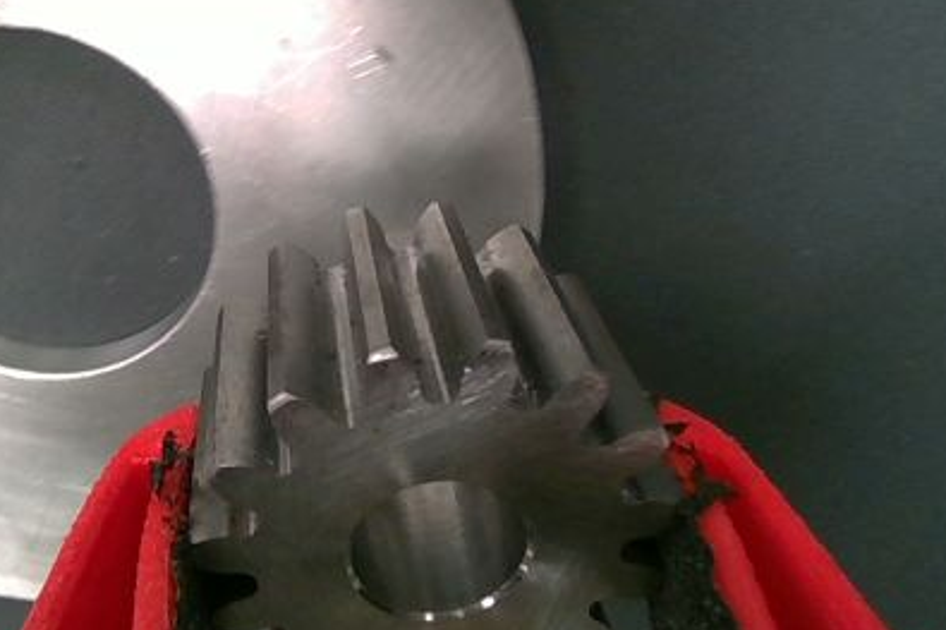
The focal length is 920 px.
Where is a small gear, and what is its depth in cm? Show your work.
Location: (434, 473)
Edges: (197, 456), (662, 456)
Apparent span = 662 − 197 = 465 px
True span ≈ 3.9 cm
Depth = focal length × true span ÷ apparent span = 920 × 3.9 ÷ 465 = 7.7 cm
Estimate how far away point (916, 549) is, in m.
0.16
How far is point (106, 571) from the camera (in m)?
0.07
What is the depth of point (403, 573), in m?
0.08
